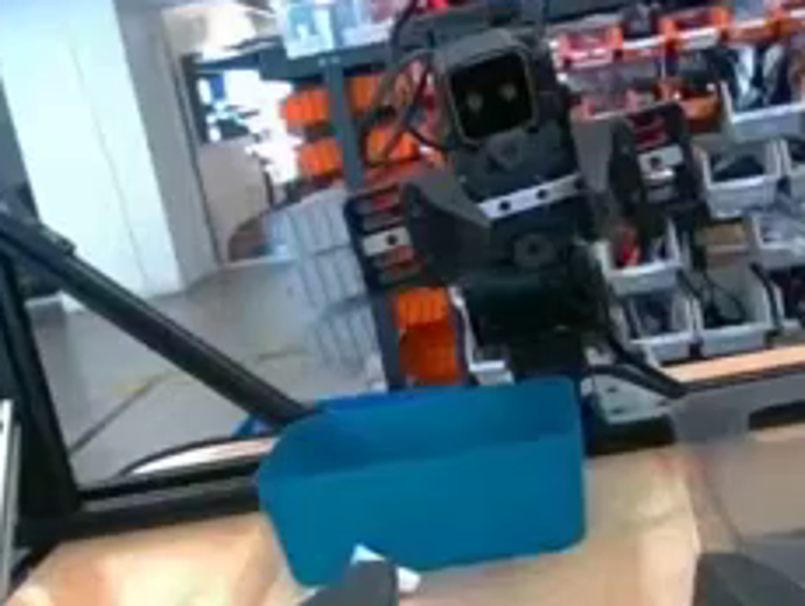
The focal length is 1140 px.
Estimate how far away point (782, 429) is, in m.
0.589
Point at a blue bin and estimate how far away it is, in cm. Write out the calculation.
Location: (432, 474)
Endpoints: (262, 501), (582, 460)
Span in the image = √((582 - 262)² + (501 - 460)²) = 323 px
Real span ≈ 17.4 cm
Depth = focal length × real span / span in the image = 1140 × 17.4 / 323 = 61.4 cm
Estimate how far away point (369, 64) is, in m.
2.662
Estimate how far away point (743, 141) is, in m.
2.117
